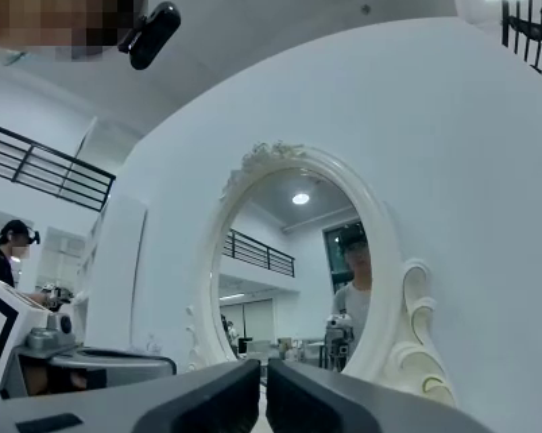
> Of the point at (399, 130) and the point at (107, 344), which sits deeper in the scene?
The point at (107, 344).
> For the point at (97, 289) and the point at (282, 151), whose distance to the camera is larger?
The point at (97, 289).
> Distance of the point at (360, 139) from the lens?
0.461 meters.
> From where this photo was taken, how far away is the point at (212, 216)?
0.641 meters.
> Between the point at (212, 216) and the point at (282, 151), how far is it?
0.290 meters.
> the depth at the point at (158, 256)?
0.883 meters.
